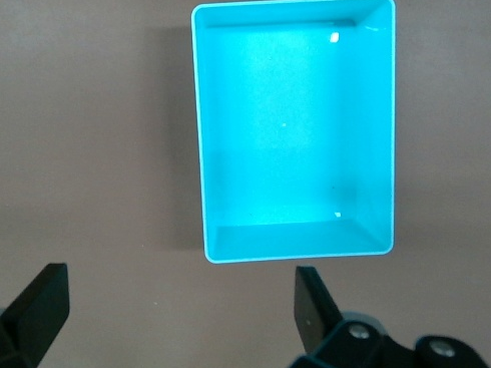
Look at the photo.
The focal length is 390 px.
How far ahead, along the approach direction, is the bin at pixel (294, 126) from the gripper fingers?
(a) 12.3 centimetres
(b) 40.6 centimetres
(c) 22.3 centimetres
(b) 40.6 centimetres
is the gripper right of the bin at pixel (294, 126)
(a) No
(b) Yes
(a) No
